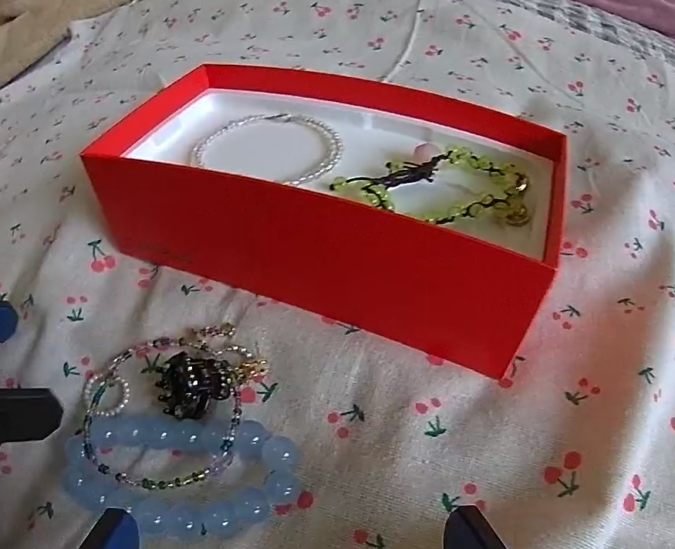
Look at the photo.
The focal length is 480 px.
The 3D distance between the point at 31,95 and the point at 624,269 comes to 53.7 centimetres.
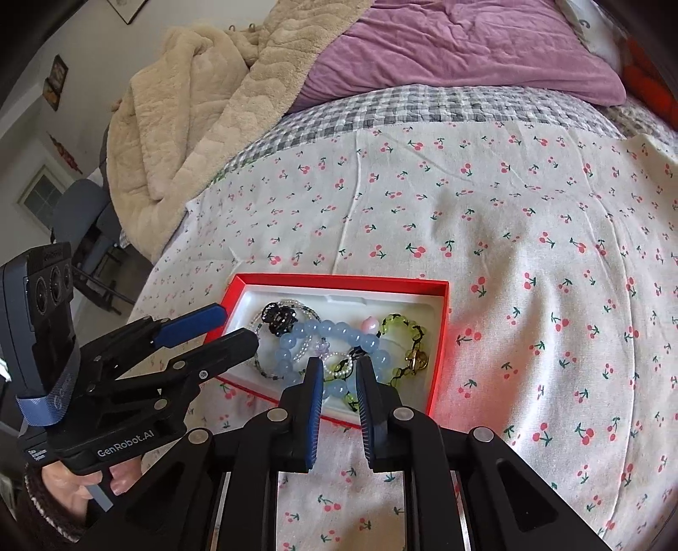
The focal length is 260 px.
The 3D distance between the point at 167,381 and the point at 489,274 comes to 22.1 centimetres.
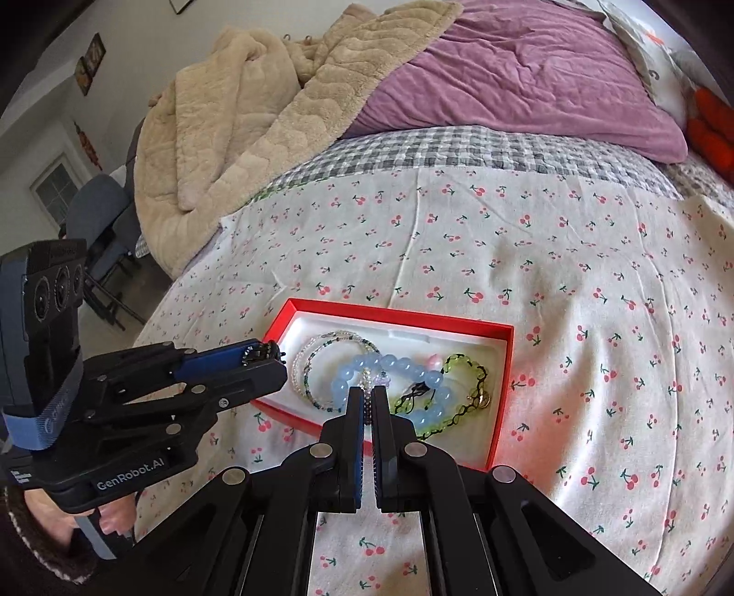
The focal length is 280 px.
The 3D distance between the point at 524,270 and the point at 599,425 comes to 15.2 centimetres.
